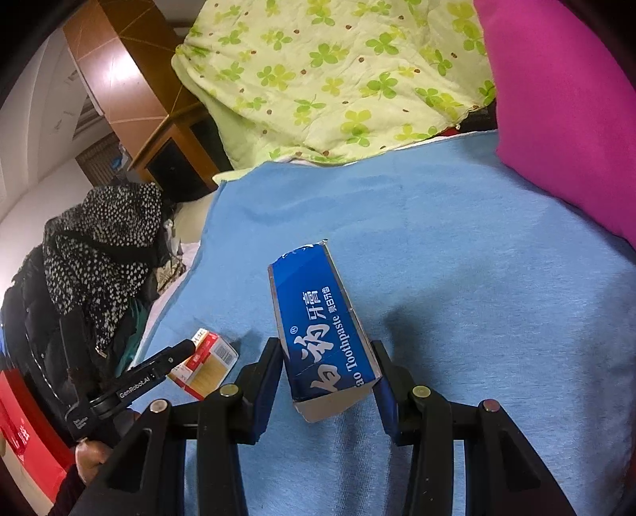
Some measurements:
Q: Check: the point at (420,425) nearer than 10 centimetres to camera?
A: Yes
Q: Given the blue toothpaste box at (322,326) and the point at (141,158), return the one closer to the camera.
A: The blue toothpaste box at (322,326)
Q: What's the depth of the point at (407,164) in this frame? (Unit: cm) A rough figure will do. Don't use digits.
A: Forty-one centimetres
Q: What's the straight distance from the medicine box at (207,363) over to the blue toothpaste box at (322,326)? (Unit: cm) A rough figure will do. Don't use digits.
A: Twenty-one centimetres
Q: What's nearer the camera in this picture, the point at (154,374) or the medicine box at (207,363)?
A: The point at (154,374)
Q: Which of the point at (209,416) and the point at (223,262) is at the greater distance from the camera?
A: The point at (223,262)
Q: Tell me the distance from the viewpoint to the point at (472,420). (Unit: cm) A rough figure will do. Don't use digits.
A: Six centimetres
